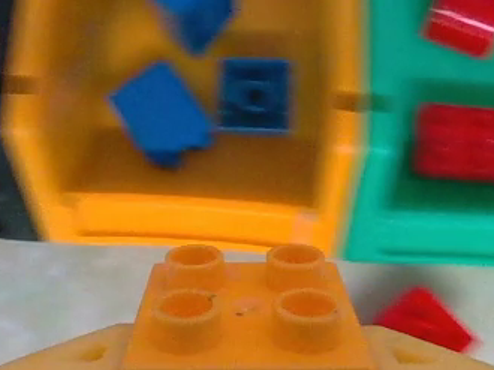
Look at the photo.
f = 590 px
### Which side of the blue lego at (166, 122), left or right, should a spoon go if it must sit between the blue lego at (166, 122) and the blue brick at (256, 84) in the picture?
right

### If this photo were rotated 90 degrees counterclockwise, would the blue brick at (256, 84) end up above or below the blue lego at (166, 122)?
above

